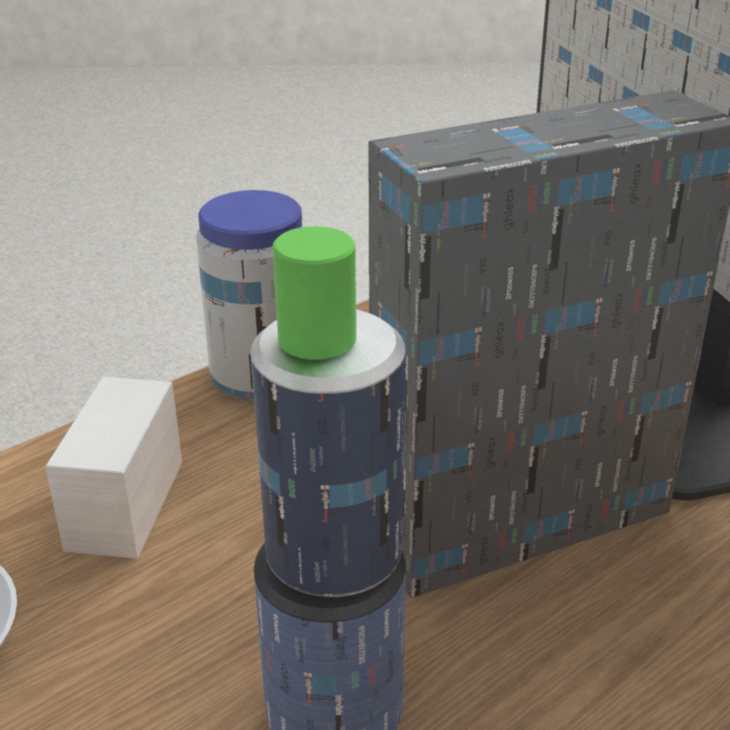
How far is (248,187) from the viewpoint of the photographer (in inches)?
111.44

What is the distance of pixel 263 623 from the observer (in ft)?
1.671

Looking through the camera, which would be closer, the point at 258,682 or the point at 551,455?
the point at 258,682

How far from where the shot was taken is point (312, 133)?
124.93 inches

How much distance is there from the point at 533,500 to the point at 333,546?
209 mm

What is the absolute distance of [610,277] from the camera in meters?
0.573

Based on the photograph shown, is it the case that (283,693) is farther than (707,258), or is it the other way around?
(707,258)

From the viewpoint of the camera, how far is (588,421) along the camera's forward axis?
0.624 metres

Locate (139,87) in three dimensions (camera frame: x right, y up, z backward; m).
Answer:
(-0.765, 0.940, -3.558)

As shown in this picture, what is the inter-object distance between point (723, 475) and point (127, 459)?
0.400 metres

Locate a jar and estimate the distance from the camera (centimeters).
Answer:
(239, 278), 75.4 centimeters

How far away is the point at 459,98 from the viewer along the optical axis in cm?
344.4

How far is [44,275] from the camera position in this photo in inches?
94.94

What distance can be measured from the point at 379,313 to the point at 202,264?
0.762 ft

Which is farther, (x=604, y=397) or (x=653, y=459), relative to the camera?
(x=653, y=459)

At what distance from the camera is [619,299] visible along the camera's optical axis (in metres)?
0.585

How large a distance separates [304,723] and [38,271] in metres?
2.077

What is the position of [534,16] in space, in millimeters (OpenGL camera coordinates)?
(595, 1221, -3683)
